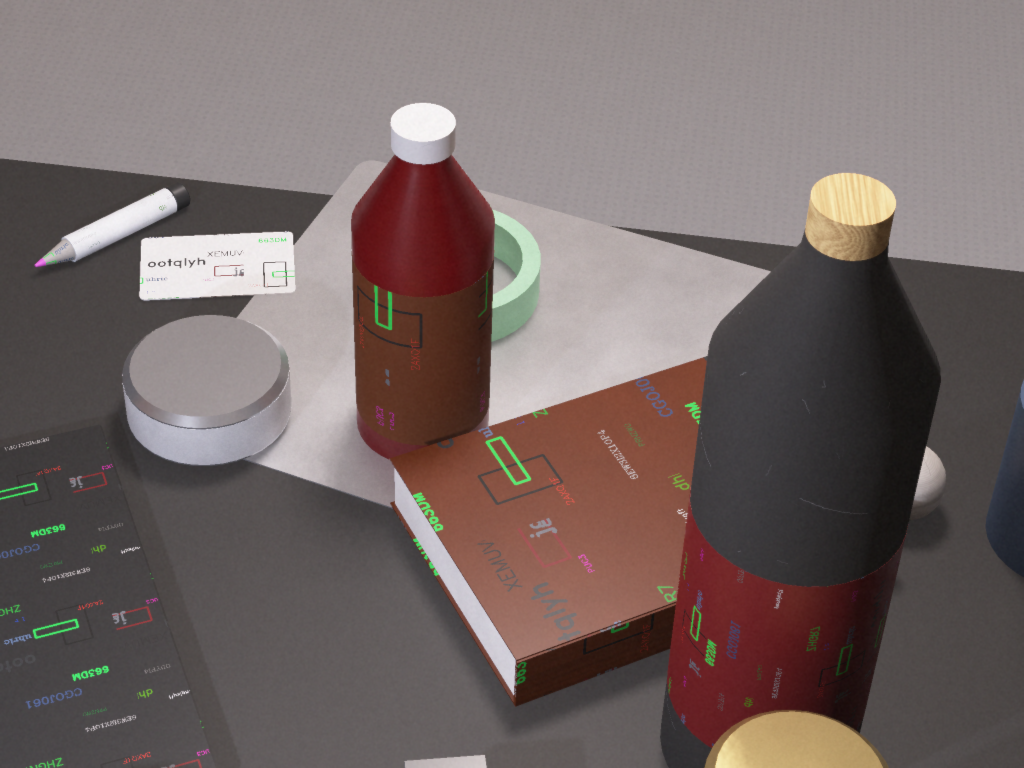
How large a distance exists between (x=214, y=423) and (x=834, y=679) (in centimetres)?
35.1

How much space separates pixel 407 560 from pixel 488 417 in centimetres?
10.2

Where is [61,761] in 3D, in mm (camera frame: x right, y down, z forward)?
(-197, 165, 917)

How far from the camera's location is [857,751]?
81.2 centimetres

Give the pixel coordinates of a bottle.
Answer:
[422, 291]

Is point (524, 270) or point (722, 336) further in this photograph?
point (524, 270)

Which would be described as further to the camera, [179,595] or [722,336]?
[179,595]

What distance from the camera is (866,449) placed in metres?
0.77

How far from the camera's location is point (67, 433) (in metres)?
1.07

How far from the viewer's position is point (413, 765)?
35.19 inches

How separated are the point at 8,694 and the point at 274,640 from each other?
124 mm

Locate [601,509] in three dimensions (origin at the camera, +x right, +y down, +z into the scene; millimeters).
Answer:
(43, 60, 1009)

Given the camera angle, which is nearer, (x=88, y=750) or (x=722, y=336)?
(x=722, y=336)

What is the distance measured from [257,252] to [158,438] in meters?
0.17

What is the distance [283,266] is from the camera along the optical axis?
3.884 feet

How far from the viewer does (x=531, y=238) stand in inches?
46.14

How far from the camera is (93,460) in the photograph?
1.05m

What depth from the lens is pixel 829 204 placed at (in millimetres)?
737
